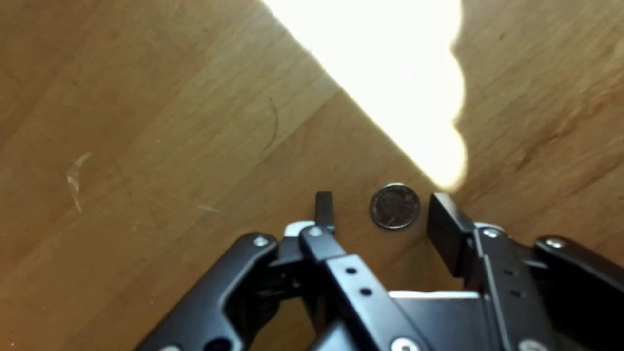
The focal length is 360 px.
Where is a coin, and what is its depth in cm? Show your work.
Position in the image: (395, 203)
Edges: (370, 206), (420, 206)
Size in pixels = 420 - 370 = 50 px
Real size ~ 2.4 cm
Depth = focal length * real size / size in pixels = 360 * 2.4 / 50 = 17.3 cm
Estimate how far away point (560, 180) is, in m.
0.17
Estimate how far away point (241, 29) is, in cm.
15.1
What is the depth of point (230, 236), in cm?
18.5
